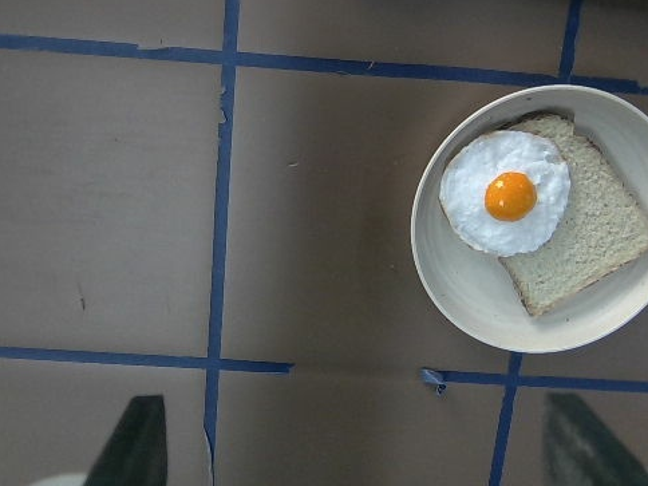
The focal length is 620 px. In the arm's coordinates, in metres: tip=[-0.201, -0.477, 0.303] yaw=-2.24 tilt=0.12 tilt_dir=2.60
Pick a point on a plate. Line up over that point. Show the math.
Plate: pixel (465, 280)
Going straight down, the gripper lands at: (310, 174)
Gap right in the image ≈ 0.118 m
Gap up in the image ≈ -0.083 m
Image right, in the arm's axes = (cos(yaw), sin(yaw)) = (cos(-2.24), sin(-2.24)) = (-0.620, -0.784)
Image up, in the arm's axes = (-sin(yaw), cos(yaw)) = (0.784, -0.620)
Move = gap right × image right + gap up × image up = 0.118 × (-0.620, -0.784) + (-0.083) × (0.784, -0.620) = (-0.138, -0.041) m
Goal = tip + move = (-0.201, -0.477) + (-0.138, -0.041) = (-0.339, -0.518) m
Distance to move = √((-0.138)² + (-0.041)²) = 0.144 m
Lined up already (within 0.02 m)? 0.144 ≥ 0.02, so no
